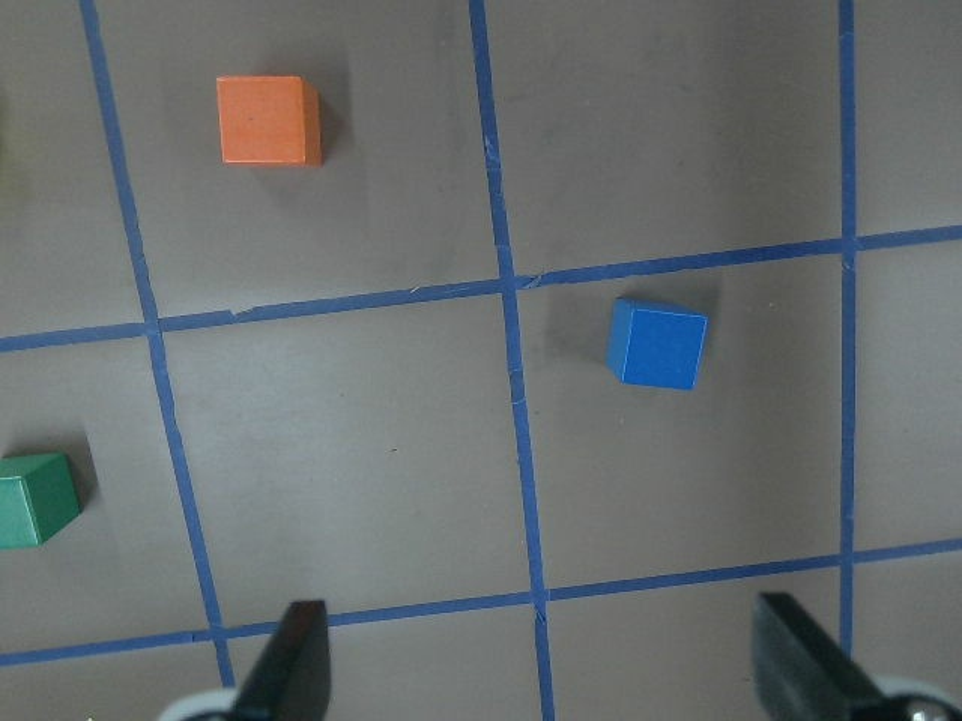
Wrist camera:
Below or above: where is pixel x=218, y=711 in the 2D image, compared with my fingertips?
Pixel x=218, y=711 appears below the fingertips in the 2D image.
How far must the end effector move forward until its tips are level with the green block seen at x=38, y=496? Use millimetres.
About 298 millimetres along the axis.
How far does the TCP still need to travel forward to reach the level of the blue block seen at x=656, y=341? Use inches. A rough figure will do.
Close to 12 inches.
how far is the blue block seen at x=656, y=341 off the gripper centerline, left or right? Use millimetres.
97 millimetres right to line up with the blue block seen at x=656, y=341.
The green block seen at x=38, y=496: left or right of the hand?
Left.
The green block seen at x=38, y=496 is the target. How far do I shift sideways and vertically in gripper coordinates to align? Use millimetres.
To line the gripper up with the green block seen at x=38, y=496 in its own frame, it should move 311 millimetres left and 67 millimetres down.
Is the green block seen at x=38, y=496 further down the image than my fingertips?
No.
